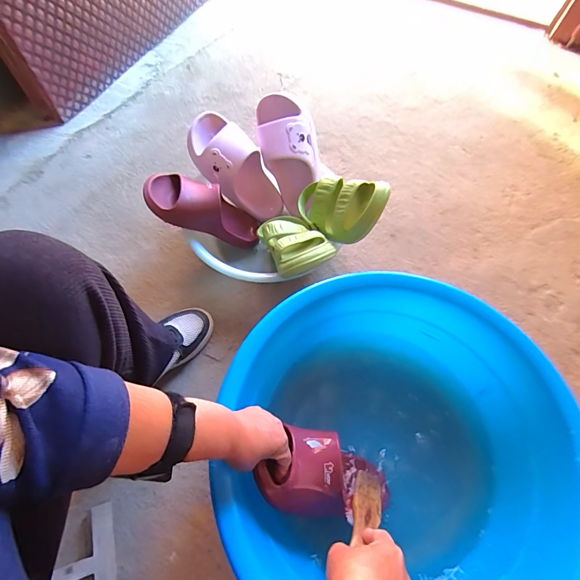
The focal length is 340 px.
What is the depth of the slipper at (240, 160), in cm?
69.3
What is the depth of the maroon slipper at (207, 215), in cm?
64.2
